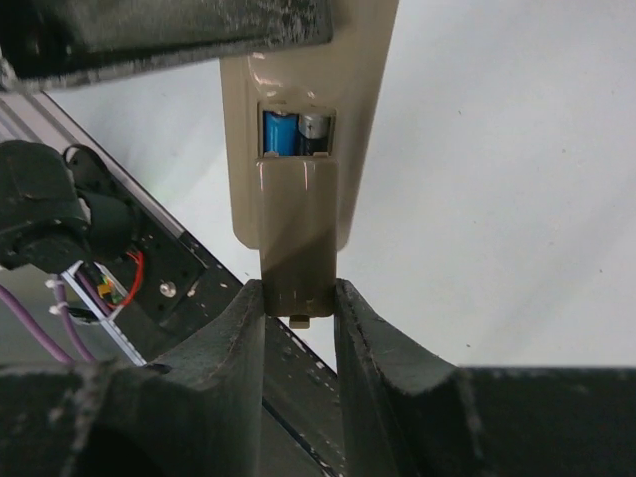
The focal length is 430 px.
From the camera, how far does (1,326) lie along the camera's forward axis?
18.17 inches

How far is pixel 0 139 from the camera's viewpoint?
19.15 inches

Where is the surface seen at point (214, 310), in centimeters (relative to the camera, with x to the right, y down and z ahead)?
(-9.3, 6.5, 38.2)

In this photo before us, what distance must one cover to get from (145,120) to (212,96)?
78 mm

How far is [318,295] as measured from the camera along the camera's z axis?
0.138 meters

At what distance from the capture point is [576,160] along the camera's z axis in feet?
1.008

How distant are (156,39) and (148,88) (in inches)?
14.16

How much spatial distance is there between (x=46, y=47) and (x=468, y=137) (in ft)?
0.955

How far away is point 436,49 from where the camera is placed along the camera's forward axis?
0.344 metres

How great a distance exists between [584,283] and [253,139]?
0.267 meters

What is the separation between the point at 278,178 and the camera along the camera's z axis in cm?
12.1

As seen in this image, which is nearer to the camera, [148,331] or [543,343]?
[543,343]

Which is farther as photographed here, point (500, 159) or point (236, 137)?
point (500, 159)

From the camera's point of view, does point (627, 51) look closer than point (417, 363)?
No

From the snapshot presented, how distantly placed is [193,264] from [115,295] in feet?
0.311

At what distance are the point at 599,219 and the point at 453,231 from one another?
3.77 inches

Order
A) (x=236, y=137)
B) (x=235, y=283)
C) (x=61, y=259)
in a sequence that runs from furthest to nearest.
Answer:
(x=235, y=283) → (x=61, y=259) → (x=236, y=137)

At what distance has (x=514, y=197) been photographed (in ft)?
1.041

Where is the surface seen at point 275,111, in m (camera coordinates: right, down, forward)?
(-0.013, -0.038, 0.129)

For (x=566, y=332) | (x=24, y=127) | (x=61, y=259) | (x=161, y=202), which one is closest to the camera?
(x=566, y=332)

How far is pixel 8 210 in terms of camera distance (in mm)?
283

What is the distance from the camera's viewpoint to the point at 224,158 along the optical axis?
394 millimetres

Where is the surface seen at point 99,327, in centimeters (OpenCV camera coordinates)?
(-21.9, 8.9, 42.0)
